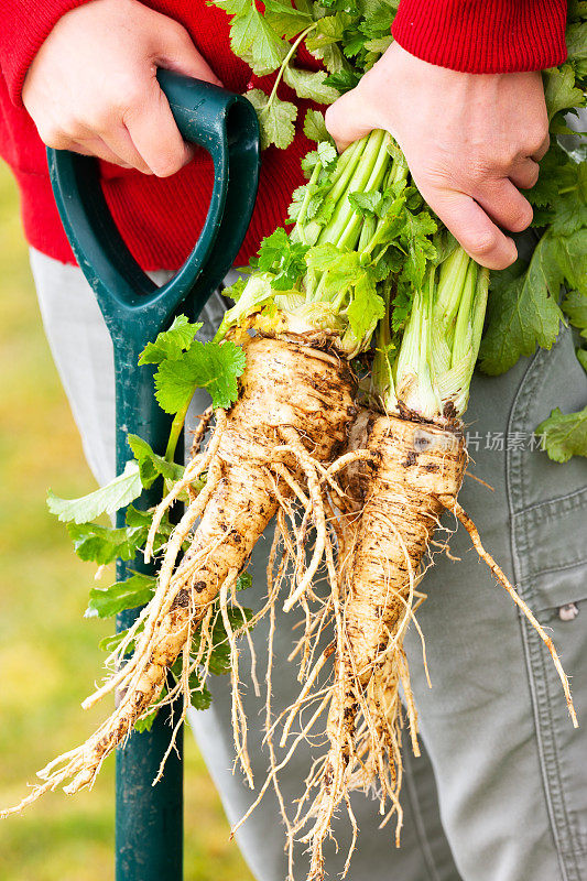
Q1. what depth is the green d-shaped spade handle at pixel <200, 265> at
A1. 0.68 metres

